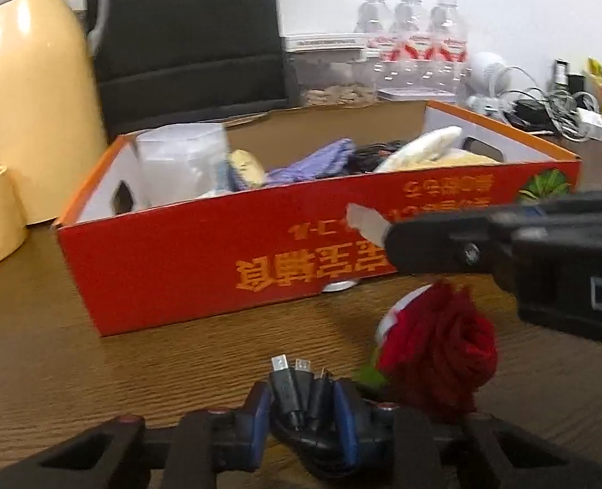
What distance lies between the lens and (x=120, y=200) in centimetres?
28.6

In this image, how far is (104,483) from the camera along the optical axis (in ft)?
0.199

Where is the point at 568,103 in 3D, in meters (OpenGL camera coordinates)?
(0.493, 0.277, -0.630)

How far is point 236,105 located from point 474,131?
0.302m

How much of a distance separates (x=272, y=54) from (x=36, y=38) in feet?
0.949

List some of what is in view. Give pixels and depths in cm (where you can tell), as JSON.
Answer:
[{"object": "red rose", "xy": [441, 347]}, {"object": "brown table", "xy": [29, 363], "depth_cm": 19.7}, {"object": "red cardboard box", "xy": [218, 258], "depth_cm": 20.7}, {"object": "black paper bag", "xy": [190, 24], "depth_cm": 46.8}, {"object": "yellow thermos", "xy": [34, 91], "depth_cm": 33.3}]

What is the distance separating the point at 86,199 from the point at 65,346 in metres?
0.088

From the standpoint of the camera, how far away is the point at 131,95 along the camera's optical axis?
0.490 meters

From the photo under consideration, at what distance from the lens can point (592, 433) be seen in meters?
0.133

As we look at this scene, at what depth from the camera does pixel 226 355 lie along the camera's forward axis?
0.197 metres

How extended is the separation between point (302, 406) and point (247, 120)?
12.78 inches

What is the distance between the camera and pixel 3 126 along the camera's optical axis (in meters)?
0.333

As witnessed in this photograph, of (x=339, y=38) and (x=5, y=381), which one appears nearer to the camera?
(x=5, y=381)

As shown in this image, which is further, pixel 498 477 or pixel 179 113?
pixel 179 113

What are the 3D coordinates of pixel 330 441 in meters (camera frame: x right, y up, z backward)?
(0.009, -0.061, -0.118)

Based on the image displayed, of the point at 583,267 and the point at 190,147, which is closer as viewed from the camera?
the point at 583,267

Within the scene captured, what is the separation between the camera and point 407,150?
272mm

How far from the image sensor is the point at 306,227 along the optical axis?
0.210 m
